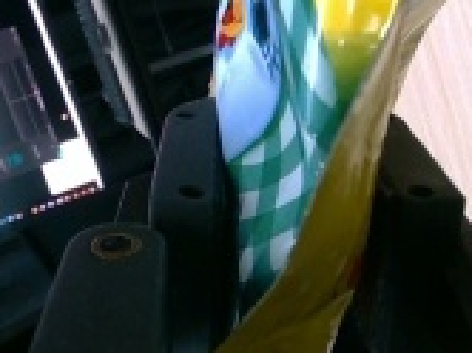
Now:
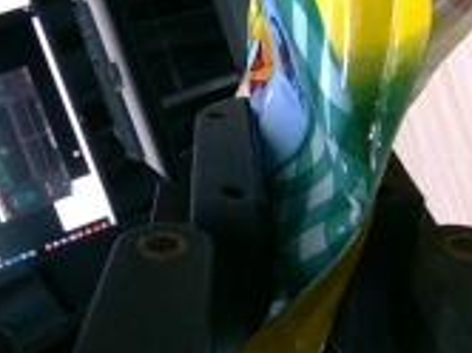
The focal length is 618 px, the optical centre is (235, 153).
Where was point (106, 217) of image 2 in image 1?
[94, 181]
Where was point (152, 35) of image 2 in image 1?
out of view
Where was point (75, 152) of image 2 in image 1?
[63, 115]
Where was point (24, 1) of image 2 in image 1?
out of view
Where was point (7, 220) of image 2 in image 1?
out of view
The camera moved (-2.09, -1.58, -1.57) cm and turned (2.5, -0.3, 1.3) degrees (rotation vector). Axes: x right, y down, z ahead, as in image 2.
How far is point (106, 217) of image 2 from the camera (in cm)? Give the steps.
Same point in image 1: (94, 181)
Lens distortion: small
With the camera's turn undone = (94, 181) rotated by (-2.5, 0.3, -1.3) degrees = (98, 211)
Disparity in x = 98 − 106 = -8 px, too small to triangulate
Estimated depth ≈ 176.9 cm
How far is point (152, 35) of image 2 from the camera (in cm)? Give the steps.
Same point in image 1: out of view, so can't triangulate
Estimated depth ≈ 197.3 cm
